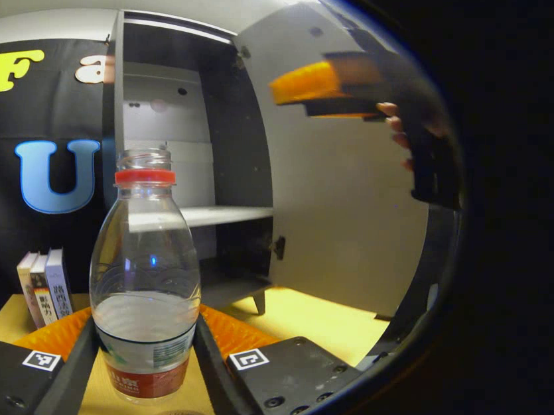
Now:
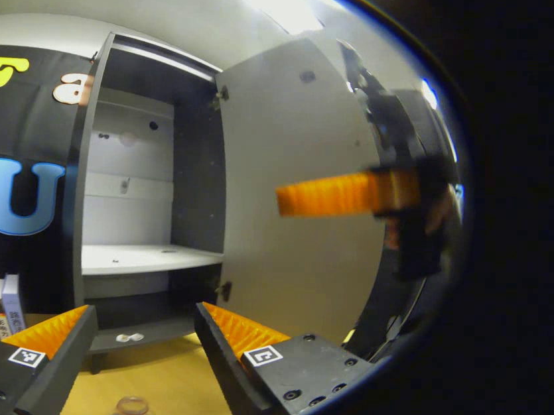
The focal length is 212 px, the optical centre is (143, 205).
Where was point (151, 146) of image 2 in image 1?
[183, 110]
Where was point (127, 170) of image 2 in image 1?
[163, 134]
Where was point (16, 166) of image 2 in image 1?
[51, 146]
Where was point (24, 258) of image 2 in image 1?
[69, 232]
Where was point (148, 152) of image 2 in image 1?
[182, 116]
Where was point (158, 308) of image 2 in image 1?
[209, 273]
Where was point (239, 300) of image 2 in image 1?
[292, 259]
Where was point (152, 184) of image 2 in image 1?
[190, 146]
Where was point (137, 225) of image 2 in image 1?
[180, 188]
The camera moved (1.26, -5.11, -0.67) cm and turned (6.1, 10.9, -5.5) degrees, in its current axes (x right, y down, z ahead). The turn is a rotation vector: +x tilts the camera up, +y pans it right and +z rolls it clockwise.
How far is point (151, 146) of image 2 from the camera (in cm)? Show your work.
Same point in image 1: (183, 110)
Lens distortion: too large to triangulate
Depth by eye ≈ 73.3 cm
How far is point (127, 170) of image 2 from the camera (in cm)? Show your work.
Same point in image 1: (163, 134)
Lens distortion: too large to triangulate
Depth by eye ≈ 68.3 cm
